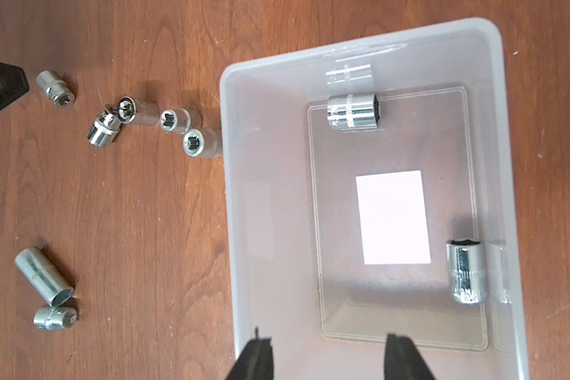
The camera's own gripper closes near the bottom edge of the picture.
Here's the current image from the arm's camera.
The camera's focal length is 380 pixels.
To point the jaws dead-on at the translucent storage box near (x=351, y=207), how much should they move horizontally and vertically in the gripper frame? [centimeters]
right 1 cm; down 4 cm
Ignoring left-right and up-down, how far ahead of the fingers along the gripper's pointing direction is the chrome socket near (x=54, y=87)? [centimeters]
20 cm
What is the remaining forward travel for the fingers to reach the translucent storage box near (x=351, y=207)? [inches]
4 in
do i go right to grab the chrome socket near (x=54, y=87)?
nope
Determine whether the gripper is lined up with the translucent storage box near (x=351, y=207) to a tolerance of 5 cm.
yep
